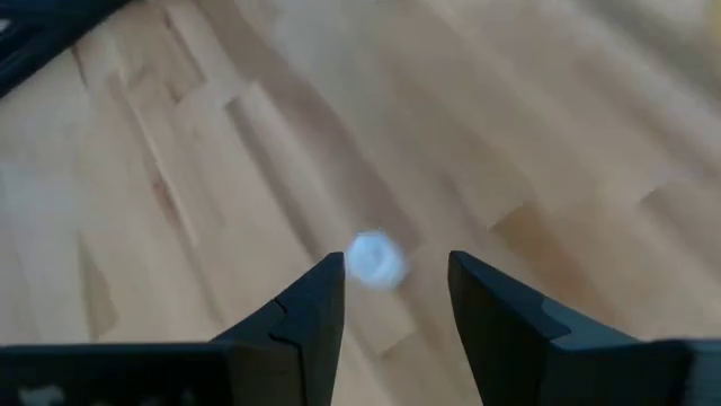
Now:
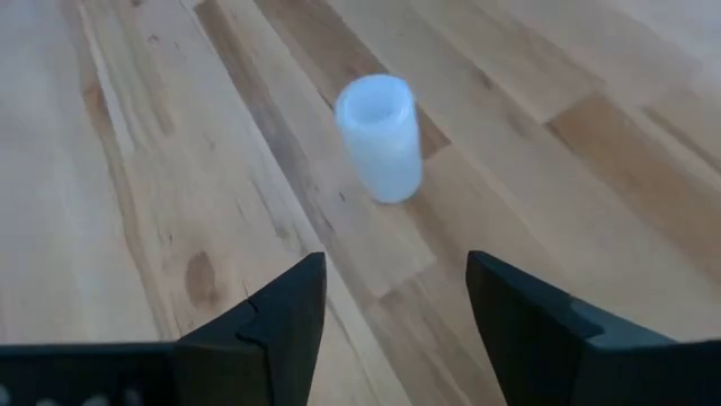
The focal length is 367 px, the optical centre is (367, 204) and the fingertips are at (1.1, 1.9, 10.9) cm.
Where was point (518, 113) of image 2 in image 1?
[473, 217]
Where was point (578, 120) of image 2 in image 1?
[514, 224]
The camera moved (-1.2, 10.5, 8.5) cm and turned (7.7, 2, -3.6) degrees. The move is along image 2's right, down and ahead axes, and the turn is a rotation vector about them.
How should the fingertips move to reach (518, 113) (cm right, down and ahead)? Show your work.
Same point in image 1: (473, 217)
Lens distortion: small
Corrected for the turn = (473, 217) rotated by (-7.7, -2, 3.6) degrees = (458, 273)
Disparity in y = 273 − 113 = 160 px
Pixels from centre = 273 − 204 = 69 px
Depth = (focal length × move down − pixels from centre × move ahead) / disparity = (367 × 10.5 − 69 × 8.5) / 160 = (3853.5 − 586.5) / 160 = 3267 / 160 = 20.4 cm
Right of the camera = (x − centre x) × depth / focal length = (518 − 367) × 20.4 / 367 = 8.4 cm
Down from the camera = (y − centre y) × depth / focal length = (113 − 204) × 20.4 / 367 = -5.1 cm
Offset = (right, down, depth) − fingertips = (8.4, -5.1, 20.4) − (1.1, 1.9, 10.9) = (7.3, -7.0, 9.5) cm
Between the fingers? no
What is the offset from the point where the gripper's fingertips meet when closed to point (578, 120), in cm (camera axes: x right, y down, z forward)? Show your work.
Same point in image 1: (514, 224)
Lens distortion: small
Corrected for the turn = (514, 224) rotated by (-7.7, -2, 3.6) degrees = (499, 282)
Disparity in y = 282 − 120 = 162 px
Pixels from centre = 282 − 204 = 78 px
Depth = (focal length × move down − pixels from centre × move ahead) / disparity = (367 × 10.5 − 78 × 8.5) / 162 = (3853.5 − 663) / 162 = 3190.5 / 162 = 19.7 cm
Right of the camera ≈ 11.5 cm
Down from the camera ≈ -4.6 cm
Offset = (right, down, depth) − fingertips = (11.5, -4.6, 19.7) − (1.1, 1.9, 10.9) = (10.4, -6.5, 8.8) cm
Between the fingers? no
